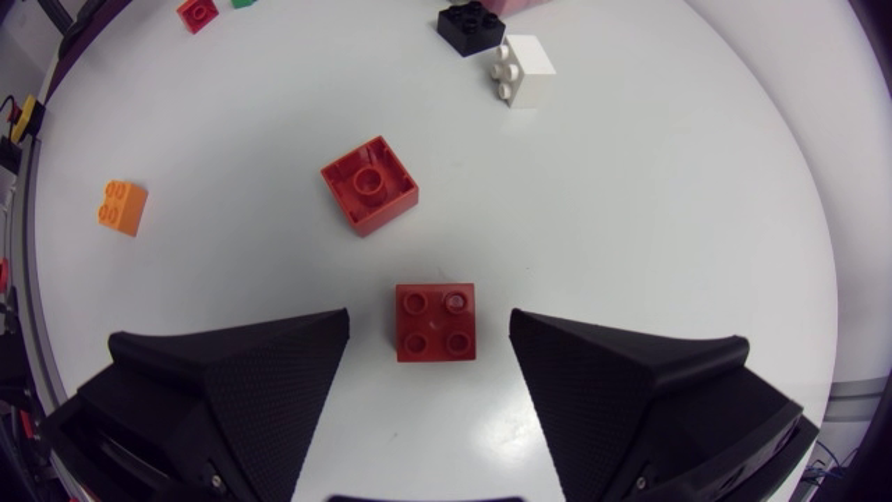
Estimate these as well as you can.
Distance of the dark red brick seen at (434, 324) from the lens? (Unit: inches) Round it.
5 inches
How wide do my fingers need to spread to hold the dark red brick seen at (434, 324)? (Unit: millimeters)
31 millimeters
